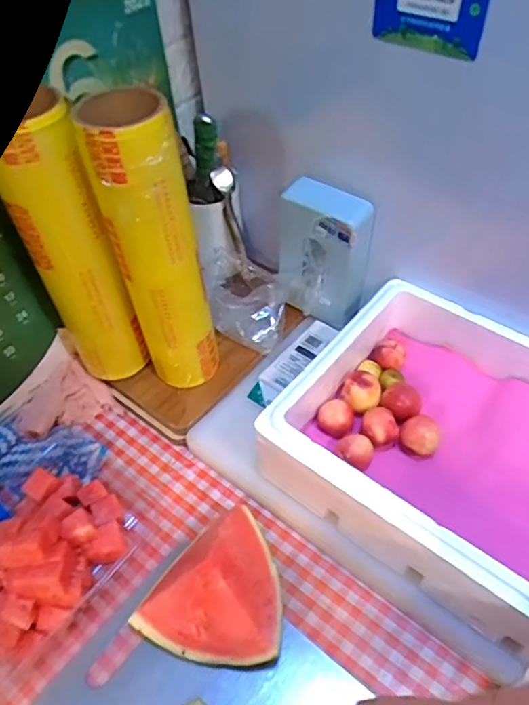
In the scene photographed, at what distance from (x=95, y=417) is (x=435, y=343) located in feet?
1.570

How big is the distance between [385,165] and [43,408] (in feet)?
1.844

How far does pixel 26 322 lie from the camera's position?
71.2cm

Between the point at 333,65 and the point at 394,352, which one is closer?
the point at 333,65

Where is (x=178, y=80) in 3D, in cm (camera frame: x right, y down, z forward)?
(-12.1, -38.3, 75.8)

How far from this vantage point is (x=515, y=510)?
1.804 feet

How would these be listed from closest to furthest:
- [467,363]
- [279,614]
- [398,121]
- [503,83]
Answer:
1. [503,83]
2. [279,614]
3. [398,121]
4. [467,363]

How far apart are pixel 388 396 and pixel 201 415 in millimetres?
245

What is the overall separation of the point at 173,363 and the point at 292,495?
0.752 feet

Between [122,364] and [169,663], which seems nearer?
[169,663]

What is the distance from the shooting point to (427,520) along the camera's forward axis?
491mm

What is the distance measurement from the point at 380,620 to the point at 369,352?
12.48 inches

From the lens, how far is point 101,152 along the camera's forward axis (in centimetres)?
48.6

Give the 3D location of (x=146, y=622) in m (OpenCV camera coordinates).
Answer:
(-0.119, 0.272, 0.541)

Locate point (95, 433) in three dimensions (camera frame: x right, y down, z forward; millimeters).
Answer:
(-232, 112, 741)

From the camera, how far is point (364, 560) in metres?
0.583

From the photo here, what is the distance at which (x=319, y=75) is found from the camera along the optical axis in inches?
25.15

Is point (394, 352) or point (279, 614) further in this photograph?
point (394, 352)

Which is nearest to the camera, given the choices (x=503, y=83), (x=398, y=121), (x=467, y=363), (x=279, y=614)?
(x=503, y=83)

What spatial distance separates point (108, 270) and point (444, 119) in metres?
0.409

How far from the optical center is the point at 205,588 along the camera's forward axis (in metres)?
0.511

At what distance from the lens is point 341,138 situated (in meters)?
0.680

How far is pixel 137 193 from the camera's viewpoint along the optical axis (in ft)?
1.686
